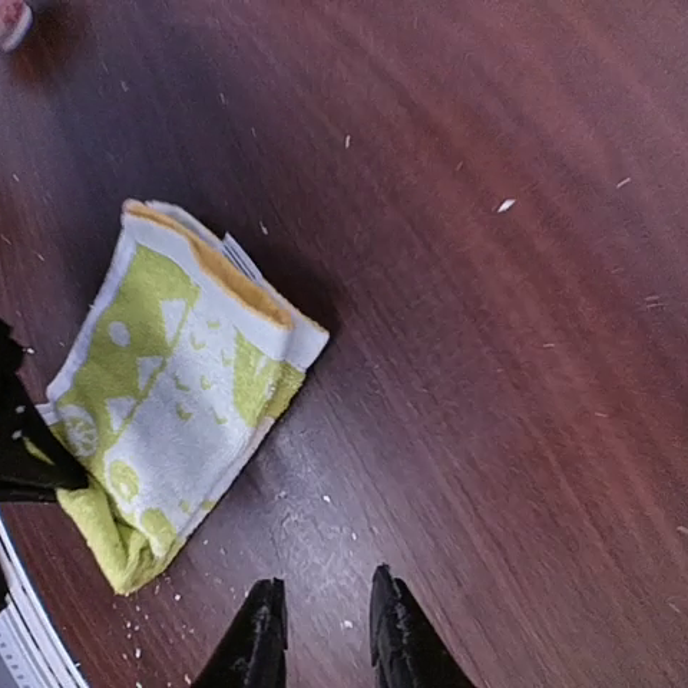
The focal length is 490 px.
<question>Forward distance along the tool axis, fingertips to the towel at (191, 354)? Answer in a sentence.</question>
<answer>The forward offset of the towel at (191, 354) from the gripper's fingertips along the gripper's axis is 15.4 centimetres.</answer>
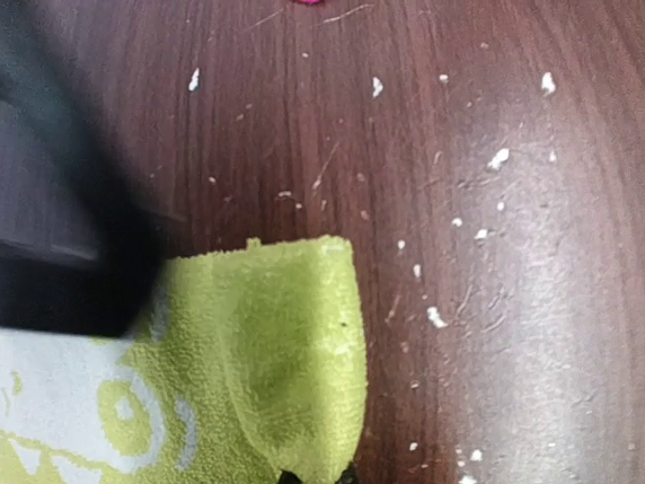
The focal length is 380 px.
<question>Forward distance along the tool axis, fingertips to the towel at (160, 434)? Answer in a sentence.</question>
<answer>The forward offset of the towel at (160, 434) from the gripper's fingertips along the gripper's axis is 1.2 centimetres.</answer>
